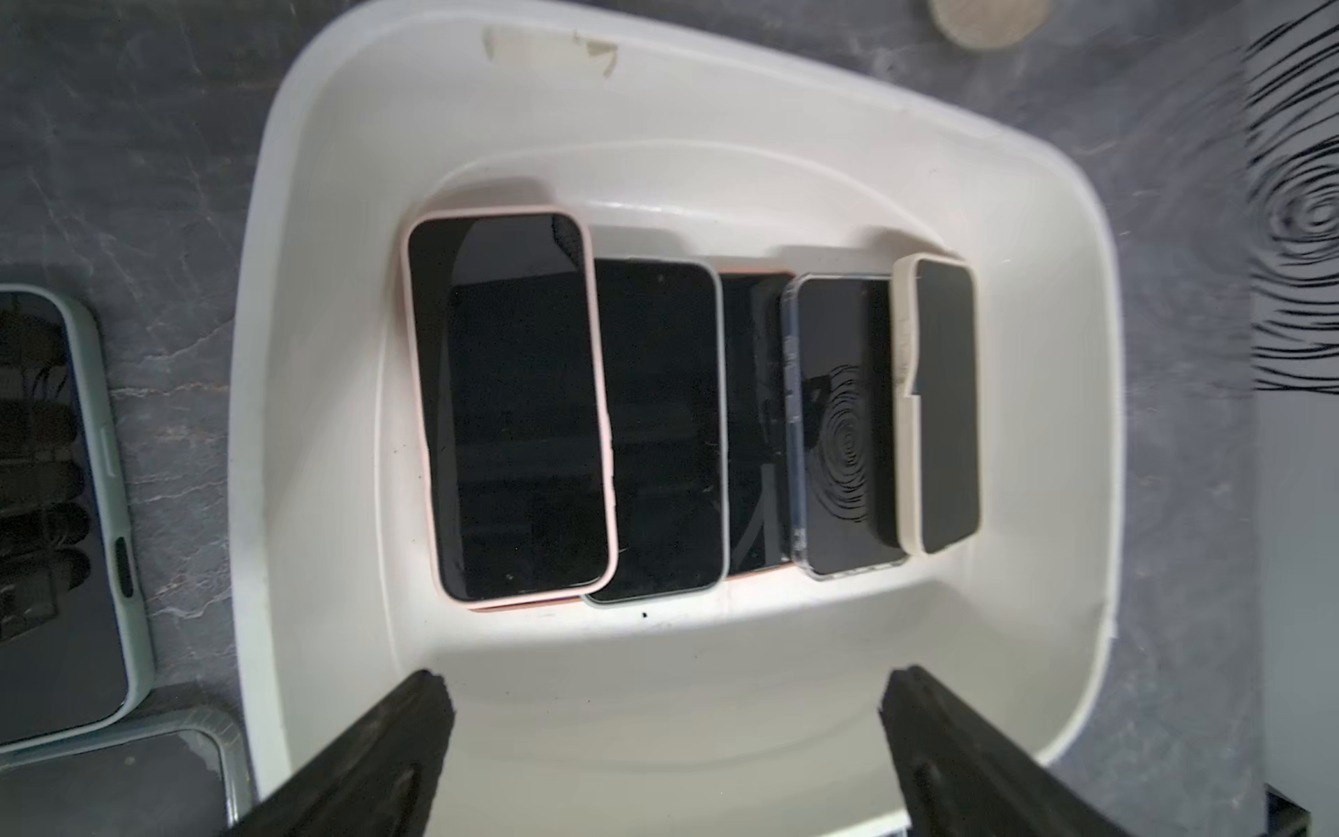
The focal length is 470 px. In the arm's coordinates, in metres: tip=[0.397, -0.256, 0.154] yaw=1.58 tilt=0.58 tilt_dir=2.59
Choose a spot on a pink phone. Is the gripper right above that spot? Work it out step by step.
Pink phone: pixel (507, 406)
Spot straight below the gripper: (581, 557)
Offset right in the image ≈ -0.029 m
Offset up in the image ≈ 0.058 m
Image right, in the arm's axes = (cos(yaw), sin(yaw)) = (cos(1.58), sin(1.58)) = (-0.009, 1.000)
Image up, in the arm's axes = (-sin(yaw), cos(yaw)) = (-1.000, -0.009)
Move = offset right · image right + offset up · image up = -0.029 · (-0.009, 1.000) + 0.058 · (-1.000, -0.009) = (-0.058, -0.030) m
Goal = tip + move = (0.397, -0.256) + (-0.058, -0.030) = (0.339, -0.286) m
Length of the move = √((-0.058)² + (-0.030)²) = 0.065 m
Lined up (within 0.02 m)? 0.065 ≥ 0.02, so no
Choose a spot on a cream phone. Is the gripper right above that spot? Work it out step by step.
Cream phone: pixel (939, 406)
Spot straight below the gripper: (581, 557)
Offset right in the image ≈ 0.192 m
Offset up in the image ≈ 0.060 m
Image right, in the arm's axes = (cos(yaw), sin(yaw)) = (cos(1.58), sin(1.58)) = (-0.009, 1.000)
Image up, in the arm's axes = (-sin(yaw), cos(yaw)) = (-1.000, -0.009)
Move = offset right · image right + offset up · image up = 0.192 · (-0.009, 1.000) + 0.060 · (-1.000, -0.009) = (-0.062, 0.191) m
Goal = tip + move = (0.397, -0.256) + (-0.062, 0.191) = (0.335, -0.065) m
Length of the move = √((-0.062)² + 0.191²) = 0.201 m
Lined up (within 0.02 m)? 0.201 ≥ 0.02, so no
